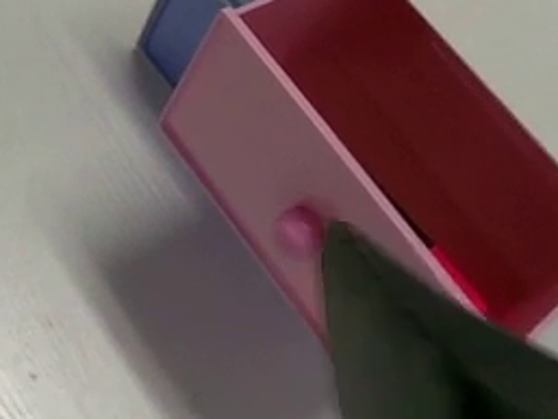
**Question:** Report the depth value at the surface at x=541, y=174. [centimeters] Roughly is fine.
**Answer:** Approximately 33 cm.

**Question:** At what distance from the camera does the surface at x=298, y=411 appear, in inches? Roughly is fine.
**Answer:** It's roughly 16 in from the lens.

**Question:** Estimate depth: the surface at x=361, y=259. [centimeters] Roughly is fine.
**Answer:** Looks like 13 cm.

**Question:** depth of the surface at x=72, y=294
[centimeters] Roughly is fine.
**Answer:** Maybe 39 cm.

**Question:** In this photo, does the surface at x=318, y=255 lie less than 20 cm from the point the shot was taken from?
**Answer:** no

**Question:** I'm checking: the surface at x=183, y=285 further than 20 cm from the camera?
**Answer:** yes

